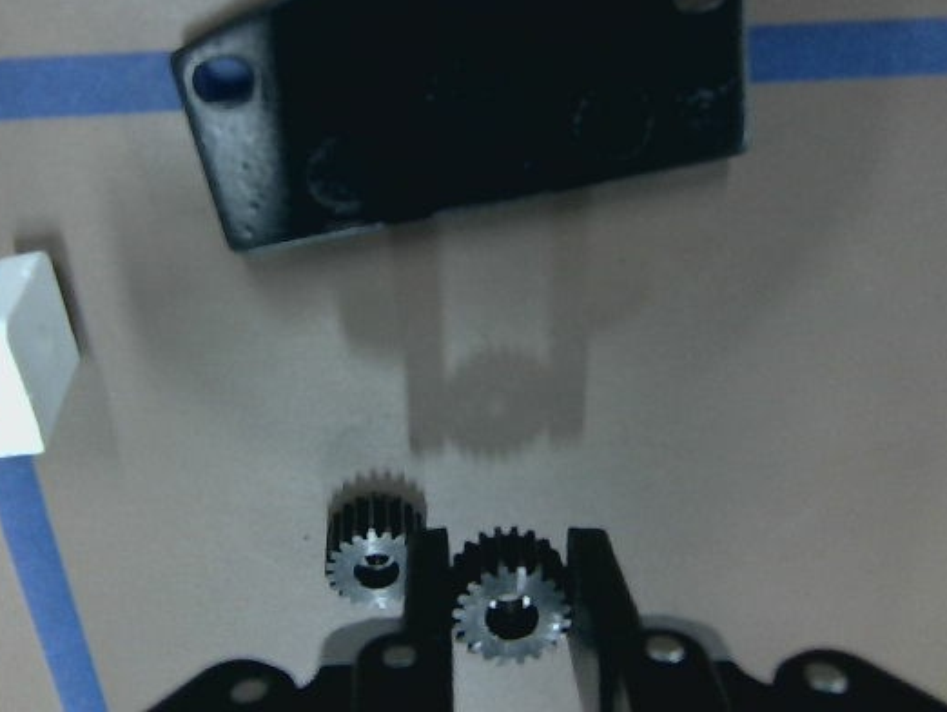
1. Is the gear near (512,616) less than 0.8 inches from the gripper's fingertips? Answer yes or no.
Yes.
